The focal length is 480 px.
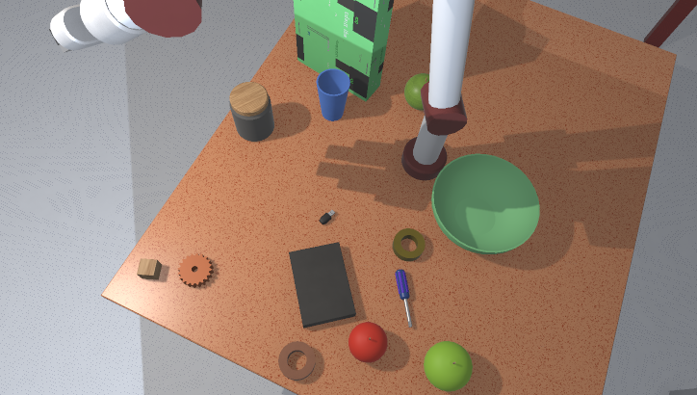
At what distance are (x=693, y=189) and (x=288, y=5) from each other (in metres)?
1.81

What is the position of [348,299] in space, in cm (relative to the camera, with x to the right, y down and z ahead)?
(-0.1, 17.6, 83.6)

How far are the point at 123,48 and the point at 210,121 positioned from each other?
51.5cm

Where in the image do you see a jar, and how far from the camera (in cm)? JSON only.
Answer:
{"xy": [251, 111], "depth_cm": 89.8}

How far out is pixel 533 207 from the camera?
88.7 cm

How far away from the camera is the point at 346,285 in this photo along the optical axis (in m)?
0.85

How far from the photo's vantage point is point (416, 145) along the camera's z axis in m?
0.92

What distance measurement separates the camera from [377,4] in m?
0.80

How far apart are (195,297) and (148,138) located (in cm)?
115.8

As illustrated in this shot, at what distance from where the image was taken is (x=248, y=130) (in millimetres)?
946

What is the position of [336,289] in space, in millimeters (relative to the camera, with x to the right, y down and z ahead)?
(-21, 161, 842)

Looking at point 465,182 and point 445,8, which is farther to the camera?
point 465,182

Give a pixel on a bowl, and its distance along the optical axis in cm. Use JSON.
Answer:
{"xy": [484, 204], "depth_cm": 94.7}

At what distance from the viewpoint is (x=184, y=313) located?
2.745ft

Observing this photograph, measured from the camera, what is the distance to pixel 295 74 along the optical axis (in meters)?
1.07

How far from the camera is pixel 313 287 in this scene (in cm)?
84.2

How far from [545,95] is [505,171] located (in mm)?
266

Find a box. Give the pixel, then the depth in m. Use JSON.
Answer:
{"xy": [322, 284], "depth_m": 0.845}

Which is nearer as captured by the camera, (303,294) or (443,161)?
(303,294)

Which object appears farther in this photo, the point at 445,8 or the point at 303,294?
the point at 303,294
